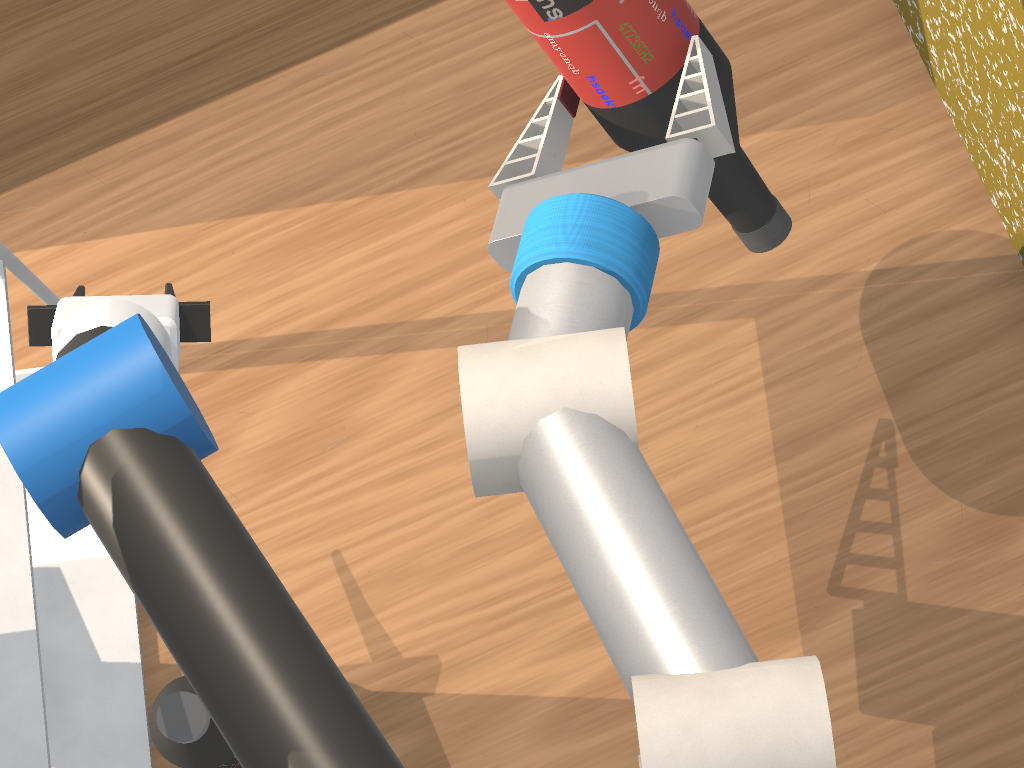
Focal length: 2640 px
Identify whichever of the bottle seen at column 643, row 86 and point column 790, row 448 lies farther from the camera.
Point column 790, row 448.
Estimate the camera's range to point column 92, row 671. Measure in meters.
Point column 92, row 671 sits about 1.73 m away.
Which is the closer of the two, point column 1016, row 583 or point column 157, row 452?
The closer one is point column 157, row 452.
